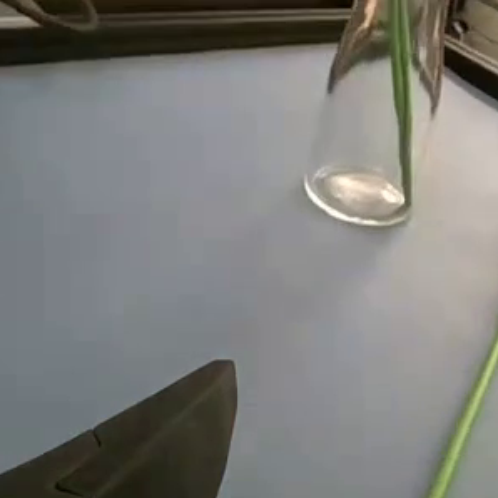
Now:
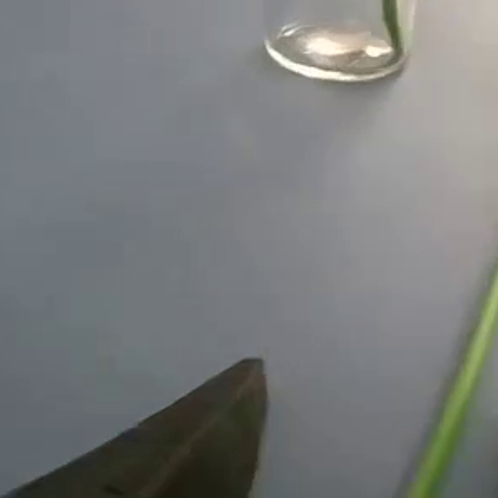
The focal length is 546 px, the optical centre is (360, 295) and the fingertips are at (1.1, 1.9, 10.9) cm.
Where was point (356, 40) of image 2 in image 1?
[375, 190]
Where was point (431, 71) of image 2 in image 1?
[430, 220]
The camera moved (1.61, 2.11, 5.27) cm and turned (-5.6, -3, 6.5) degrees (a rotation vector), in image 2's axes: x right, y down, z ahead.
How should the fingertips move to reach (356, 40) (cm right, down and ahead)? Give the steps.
In image 1: (375, 190)
Lens distortion: small
With the camera's turn undone = (375, 190) rotated by (5.6, 3, -6.5) degrees = (389, 131)
Parallax in y = 131 - 40 = 91 px
Pixels from centre = 131 - 295 = -164 px
Depth = (focal length * move down - pixels from centre * move ahead) / parallax = (546 * 2.11 - (-164) * 5.27) / 91 = (1152.06 - (-864.28)) / 91 = 2016.34 / 91 = 22.2 cm
Right of the camera = (x - centre x) * depth / focal length = (356 - 360) * 22.2 / 546 = -0.2 cm
Down from the camera = (y - centre y) * depth / focal length = (40 - 295) * 22.2 / 546 = -10.4 cm
From the fingertips = (right, down, depth) - fingertips = (-0.2, -10.4, 22.2) - (1.1, 1.9, 10.9) = (-1.3, -12.3, 11.3) cm
Between the fingers? no
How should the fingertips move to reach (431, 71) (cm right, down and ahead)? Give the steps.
In image 1: (430, 220)
Lens distortion: small
With the camera's turn undone = (430, 220) rotated by (5.6, 3, -6.5) degrees = (449, 155)
Parallax in y = 155 - 71 = 84 px
Pixels from centre = 155 - 295 = -140 px
Depth = (focal length * move down - pixels from centre * move ahead) / parallax = (546 * 2.11 - (-140) * 5.27) / 84 = (1152.06 - (-737.8)) / 84 = 1889.86 / 84 = 22.5 cm
Right of the camera = (x - centre x) * depth / focal length = (431 - 360) * 22.5 / 546 = 2.9 cm
Down from the camera = (y - centre y) * depth / focal length = (71 - 295) * 22.5 / 546 = -9.2 cm
From the fingertips = (right, down, depth) - fingertips = (2.9, -9.2, 22.5) - (1.1, 1.9, 10.9) = (1.8, -11.1, 11.6) cm
Between the fingers? no
